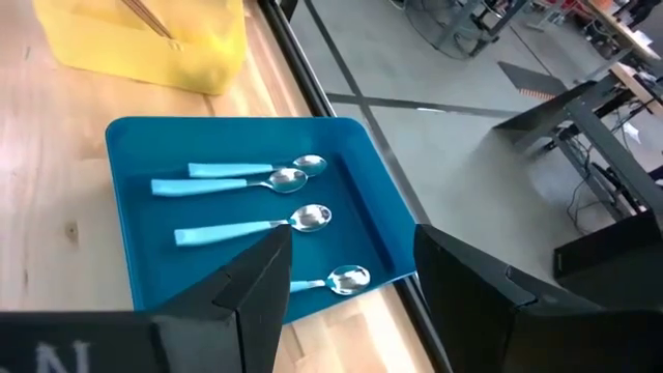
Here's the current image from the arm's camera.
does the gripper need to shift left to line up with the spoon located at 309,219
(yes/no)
yes

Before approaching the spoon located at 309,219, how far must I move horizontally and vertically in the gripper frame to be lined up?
33 mm left, 103 mm down

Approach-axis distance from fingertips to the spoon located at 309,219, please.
221 mm

